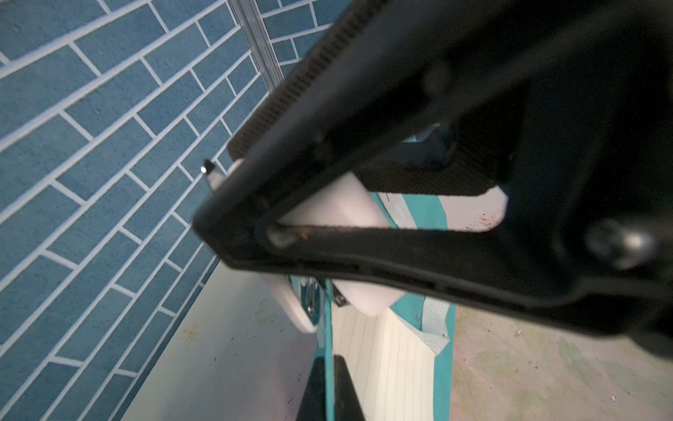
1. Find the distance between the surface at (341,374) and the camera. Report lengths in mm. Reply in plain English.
The camera sees the surface at (341,374) at a depth of 81mm.
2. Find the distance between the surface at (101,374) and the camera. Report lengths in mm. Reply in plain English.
The camera sees the surface at (101,374) at a depth of 325mm.
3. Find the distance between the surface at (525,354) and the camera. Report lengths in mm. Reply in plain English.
The camera sees the surface at (525,354) at a depth of 258mm.
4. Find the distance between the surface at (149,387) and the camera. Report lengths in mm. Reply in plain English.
The camera sees the surface at (149,387) at a depth of 358mm.
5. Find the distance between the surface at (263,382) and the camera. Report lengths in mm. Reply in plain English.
The camera sees the surface at (263,382) at a depth of 316mm.
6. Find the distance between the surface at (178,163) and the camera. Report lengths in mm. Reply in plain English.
The camera sees the surface at (178,163) at a depth of 395mm.
